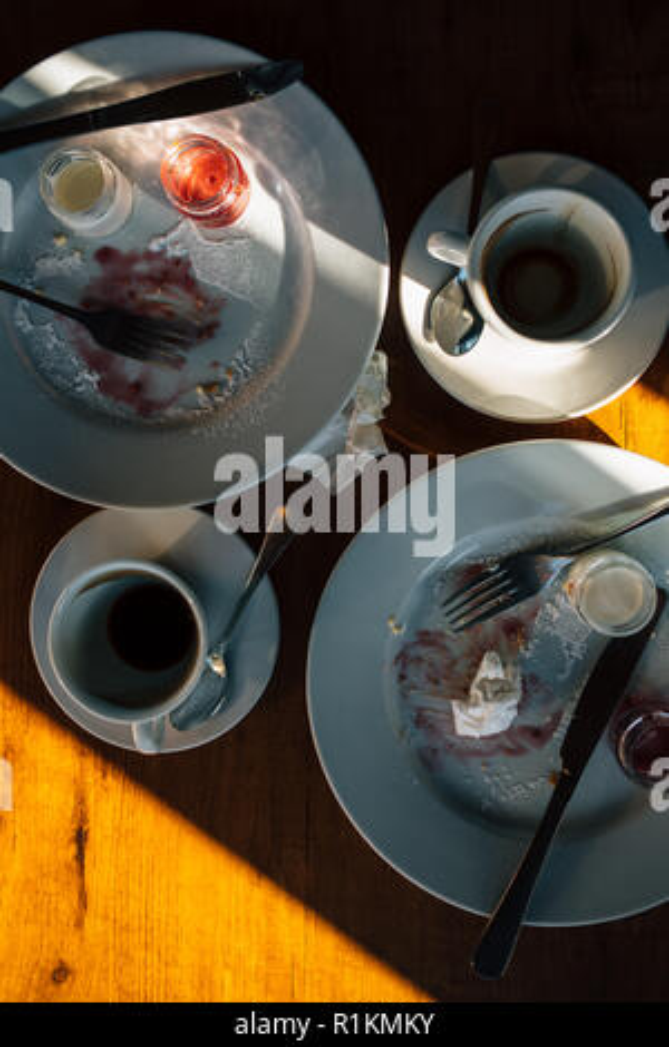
Looking at this photo, what's the depth of the spoon at column 453, row 292? Round it.

about 64 cm

Please report the distance between the lens and the saucer at column 195, row 569. Round it.

about 67 cm

What's the spatial distance between the white coffee cup at column 545, row 268 and the crumpled napkin at column 353, row 424? Round it.

about 13 cm

Is it more than 50 cm from the camera to the small glass jar at column 612, row 593?

yes

Looking at this photo, what's the depth of the white coffee cup at column 545, row 268? Round it.

about 65 cm

At what distance from the camera does the crumpled napkin at column 353, row 424 appear? Round it.

about 66 cm

What is the distance between the camera and the glass jar with red jam at column 206, row 181? Round it.

about 64 cm

How far into the scene is the surface at column 337, row 74, counting from the camera? Round it.

about 66 cm

